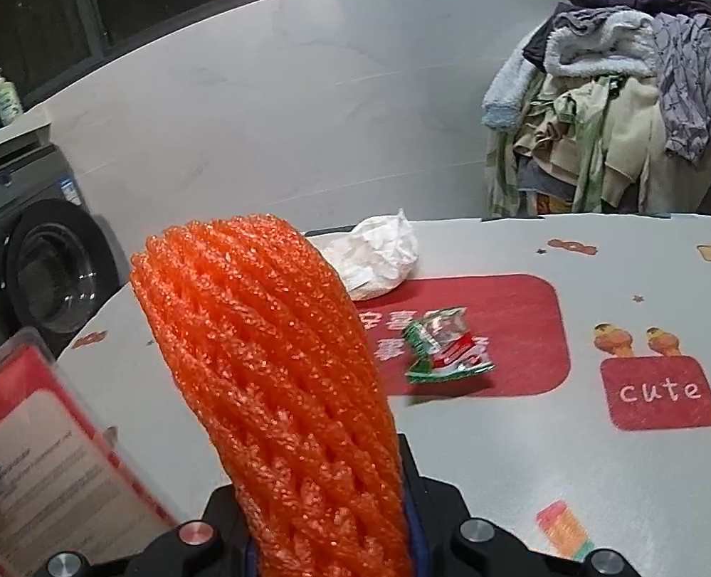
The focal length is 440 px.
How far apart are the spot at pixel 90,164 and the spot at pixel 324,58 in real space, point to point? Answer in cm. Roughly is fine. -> I'd say 81 centimetres.
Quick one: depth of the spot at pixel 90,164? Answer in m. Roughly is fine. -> Approximately 1.20 metres.
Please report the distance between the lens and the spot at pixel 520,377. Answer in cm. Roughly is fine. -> The spot at pixel 520,377 sits about 32 centimetres away.
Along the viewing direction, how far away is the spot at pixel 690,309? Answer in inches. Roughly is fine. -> The depth is 13 inches.
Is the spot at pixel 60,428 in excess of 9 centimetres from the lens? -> Yes
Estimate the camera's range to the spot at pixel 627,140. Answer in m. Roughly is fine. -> I'd estimate 0.63 metres.
